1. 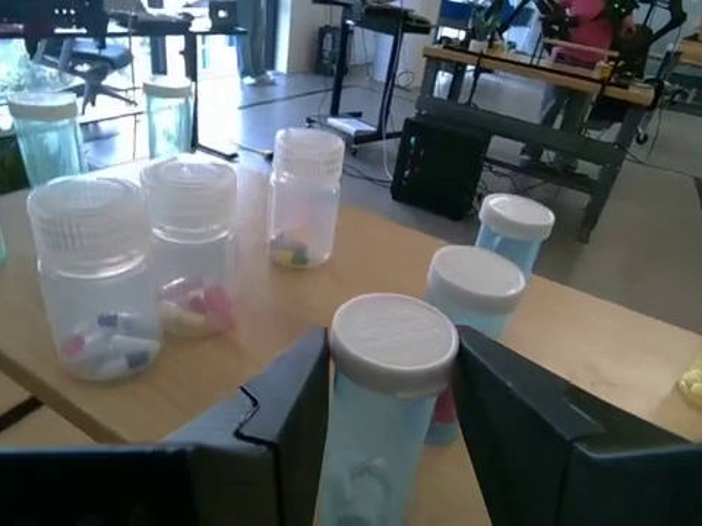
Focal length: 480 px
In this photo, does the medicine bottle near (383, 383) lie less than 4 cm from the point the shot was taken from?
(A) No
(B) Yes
(A)
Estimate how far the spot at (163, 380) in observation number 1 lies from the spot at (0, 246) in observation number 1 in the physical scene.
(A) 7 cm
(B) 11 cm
(B)
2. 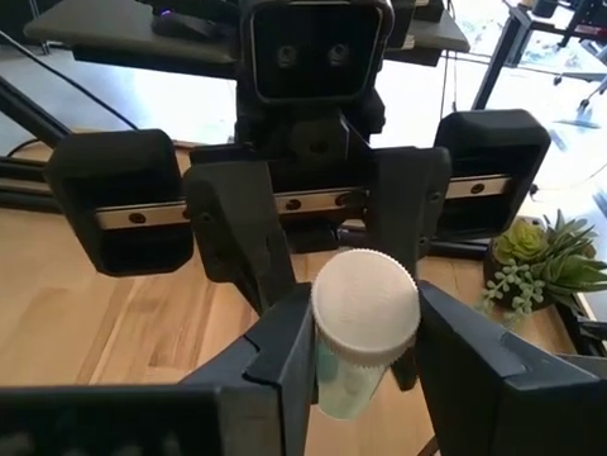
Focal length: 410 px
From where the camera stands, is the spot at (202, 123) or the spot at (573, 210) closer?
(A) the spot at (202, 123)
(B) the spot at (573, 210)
(A)
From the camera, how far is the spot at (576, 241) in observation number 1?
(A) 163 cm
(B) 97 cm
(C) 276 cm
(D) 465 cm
(C)
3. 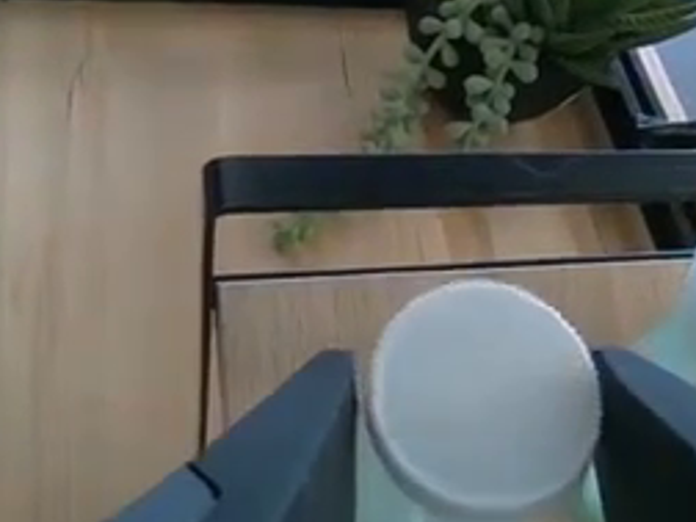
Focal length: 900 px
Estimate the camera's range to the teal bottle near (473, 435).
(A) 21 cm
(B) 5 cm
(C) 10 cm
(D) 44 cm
(C)
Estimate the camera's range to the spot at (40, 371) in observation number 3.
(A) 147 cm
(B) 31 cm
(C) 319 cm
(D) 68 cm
(B)
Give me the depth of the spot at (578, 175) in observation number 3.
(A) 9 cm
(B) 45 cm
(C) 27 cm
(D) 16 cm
(D)
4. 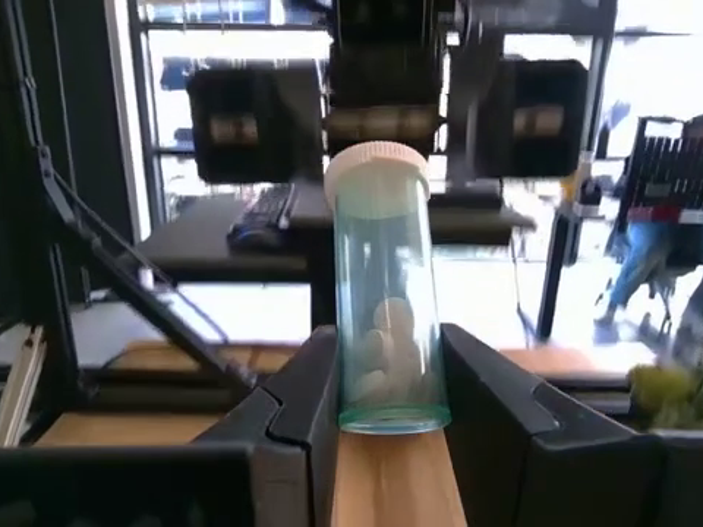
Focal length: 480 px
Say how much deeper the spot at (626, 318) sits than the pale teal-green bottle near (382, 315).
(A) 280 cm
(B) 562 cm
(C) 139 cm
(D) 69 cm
(A)
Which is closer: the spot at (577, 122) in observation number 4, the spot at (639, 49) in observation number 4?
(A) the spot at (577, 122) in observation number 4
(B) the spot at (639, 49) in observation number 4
(A)
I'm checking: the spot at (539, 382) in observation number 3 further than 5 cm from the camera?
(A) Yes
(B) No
(A)
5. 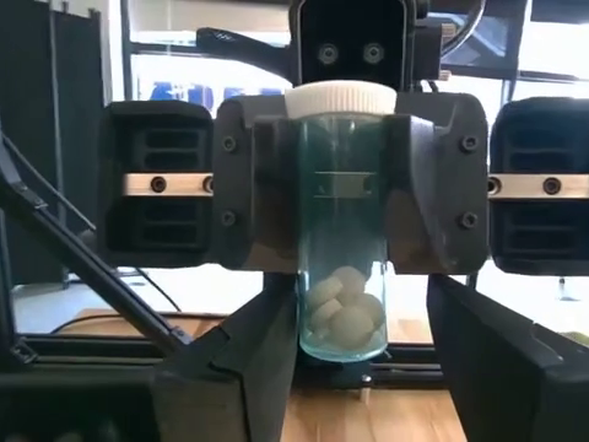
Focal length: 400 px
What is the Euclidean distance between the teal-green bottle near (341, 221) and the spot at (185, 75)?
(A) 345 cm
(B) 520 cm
(A)
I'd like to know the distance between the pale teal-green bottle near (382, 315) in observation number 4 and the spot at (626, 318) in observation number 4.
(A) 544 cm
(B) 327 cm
(B)
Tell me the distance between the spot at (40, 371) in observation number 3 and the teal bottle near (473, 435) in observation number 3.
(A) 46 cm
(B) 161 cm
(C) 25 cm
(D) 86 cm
(C)
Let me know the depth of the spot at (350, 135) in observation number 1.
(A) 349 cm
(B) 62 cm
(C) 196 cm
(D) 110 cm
(A)
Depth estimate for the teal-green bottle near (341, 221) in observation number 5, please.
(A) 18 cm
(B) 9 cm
(B)
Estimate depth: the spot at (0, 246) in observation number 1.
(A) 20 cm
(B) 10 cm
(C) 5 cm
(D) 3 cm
(A)
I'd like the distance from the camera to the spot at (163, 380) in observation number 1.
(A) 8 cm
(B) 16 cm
(B)
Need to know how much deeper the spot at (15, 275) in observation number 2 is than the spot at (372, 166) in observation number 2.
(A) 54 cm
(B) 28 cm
(B)
